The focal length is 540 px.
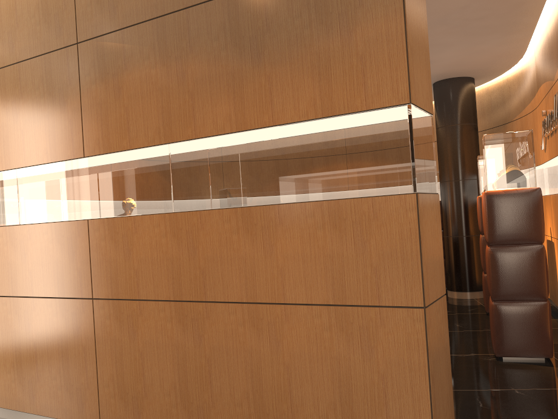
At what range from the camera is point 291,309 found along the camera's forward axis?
2.75 metres

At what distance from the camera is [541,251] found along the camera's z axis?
462 centimetres

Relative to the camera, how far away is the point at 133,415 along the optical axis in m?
3.30

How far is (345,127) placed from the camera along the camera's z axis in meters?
2.59

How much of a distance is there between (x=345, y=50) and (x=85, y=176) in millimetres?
1898

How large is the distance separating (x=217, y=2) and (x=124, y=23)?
2.31 feet

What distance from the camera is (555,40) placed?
5429mm

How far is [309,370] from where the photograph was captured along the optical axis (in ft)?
8.85

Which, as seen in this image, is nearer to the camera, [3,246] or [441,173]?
[3,246]

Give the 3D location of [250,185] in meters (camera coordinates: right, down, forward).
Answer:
(-0.15, -0.13, 2.86)

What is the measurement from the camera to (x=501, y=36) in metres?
6.26

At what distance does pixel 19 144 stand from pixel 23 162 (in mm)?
136

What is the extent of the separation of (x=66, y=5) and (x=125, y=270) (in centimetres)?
179

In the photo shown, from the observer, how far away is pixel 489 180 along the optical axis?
15.7 ft

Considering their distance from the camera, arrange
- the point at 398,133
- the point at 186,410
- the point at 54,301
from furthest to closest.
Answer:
1. the point at 54,301
2. the point at 186,410
3. the point at 398,133

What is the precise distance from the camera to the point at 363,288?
255 centimetres

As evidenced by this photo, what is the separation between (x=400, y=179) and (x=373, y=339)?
2.49ft

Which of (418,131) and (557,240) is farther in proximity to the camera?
(557,240)

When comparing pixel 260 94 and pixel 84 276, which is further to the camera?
pixel 84 276

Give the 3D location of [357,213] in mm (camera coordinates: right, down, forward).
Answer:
(372, 20, 2559)

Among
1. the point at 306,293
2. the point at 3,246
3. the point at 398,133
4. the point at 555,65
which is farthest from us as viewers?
the point at 555,65

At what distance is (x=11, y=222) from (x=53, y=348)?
3.19 feet

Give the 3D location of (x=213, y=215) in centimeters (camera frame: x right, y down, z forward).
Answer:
(-36, 3, 298)
